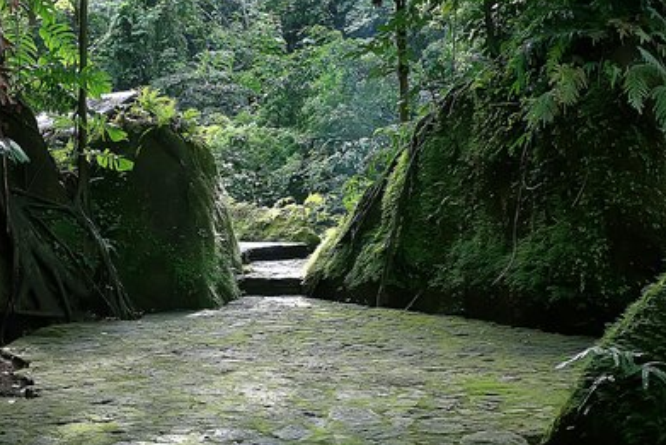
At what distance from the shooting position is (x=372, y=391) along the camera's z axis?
451cm

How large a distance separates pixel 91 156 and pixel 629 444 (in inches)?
221

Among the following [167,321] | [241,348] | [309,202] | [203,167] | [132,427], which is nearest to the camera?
[132,427]

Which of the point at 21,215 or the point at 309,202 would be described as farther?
the point at 309,202

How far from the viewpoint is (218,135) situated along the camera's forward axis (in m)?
15.4

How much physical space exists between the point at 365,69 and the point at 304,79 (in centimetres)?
179

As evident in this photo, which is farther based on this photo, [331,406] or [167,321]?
[167,321]

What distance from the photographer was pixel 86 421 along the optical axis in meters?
3.90

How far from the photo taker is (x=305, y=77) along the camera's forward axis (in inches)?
692

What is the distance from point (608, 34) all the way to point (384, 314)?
8.81 ft

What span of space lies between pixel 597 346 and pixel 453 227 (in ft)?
13.6

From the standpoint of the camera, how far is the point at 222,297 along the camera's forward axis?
27.0ft

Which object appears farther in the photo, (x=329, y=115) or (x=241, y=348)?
(x=329, y=115)

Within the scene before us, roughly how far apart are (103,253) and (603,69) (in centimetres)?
409

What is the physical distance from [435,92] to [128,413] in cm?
562

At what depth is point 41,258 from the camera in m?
6.83

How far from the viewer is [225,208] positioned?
942 cm

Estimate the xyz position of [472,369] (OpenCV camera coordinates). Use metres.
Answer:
(0.77, 0.81, 5.02)

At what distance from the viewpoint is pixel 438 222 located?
24.7 ft

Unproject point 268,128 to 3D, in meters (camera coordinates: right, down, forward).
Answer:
(-1.23, -1.78, 16.98)

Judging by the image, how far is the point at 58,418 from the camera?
13.0 feet

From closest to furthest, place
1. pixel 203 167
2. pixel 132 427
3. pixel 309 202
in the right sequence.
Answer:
1. pixel 132 427
2. pixel 203 167
3. pixel 309 202

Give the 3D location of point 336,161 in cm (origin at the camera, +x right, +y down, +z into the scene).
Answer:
(5, -109, 1602)
